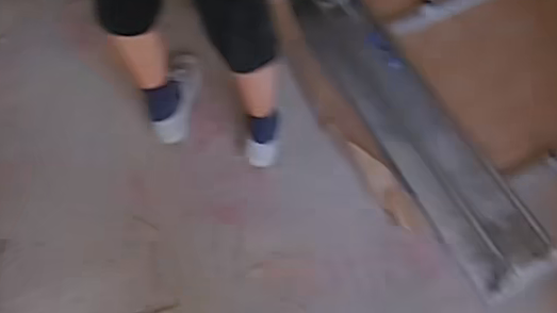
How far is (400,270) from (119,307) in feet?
1.867

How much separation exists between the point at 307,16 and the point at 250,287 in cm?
66.7

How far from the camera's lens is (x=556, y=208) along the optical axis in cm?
132.7

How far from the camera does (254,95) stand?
143.5 cm

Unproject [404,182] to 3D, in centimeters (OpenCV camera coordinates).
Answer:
(26.9, 5.5, 138.5)

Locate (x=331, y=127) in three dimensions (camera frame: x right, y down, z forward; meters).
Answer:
(0.118, -0.065, 1.429)

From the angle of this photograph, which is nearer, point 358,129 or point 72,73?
point 358,129

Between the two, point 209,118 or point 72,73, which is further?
point 72,73

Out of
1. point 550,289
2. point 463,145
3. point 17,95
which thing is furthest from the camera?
point 17,95

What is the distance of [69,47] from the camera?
1647 millimetres

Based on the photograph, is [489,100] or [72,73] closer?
[489,100]

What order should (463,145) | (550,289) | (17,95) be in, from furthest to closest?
(17,95) → (463,145) → (550,289)

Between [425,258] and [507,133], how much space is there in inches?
13.19

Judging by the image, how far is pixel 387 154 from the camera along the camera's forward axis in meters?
1.415

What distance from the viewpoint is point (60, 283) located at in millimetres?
1352

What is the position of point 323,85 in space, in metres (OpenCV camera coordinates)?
(0.100, -0.158, 1.436)

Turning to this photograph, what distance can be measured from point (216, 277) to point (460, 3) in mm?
822

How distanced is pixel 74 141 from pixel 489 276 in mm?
1050

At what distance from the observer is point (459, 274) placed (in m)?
1.287

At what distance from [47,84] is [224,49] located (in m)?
0.661

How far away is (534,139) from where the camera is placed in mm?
1360

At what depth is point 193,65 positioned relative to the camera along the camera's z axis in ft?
5.289

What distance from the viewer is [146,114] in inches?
58.28
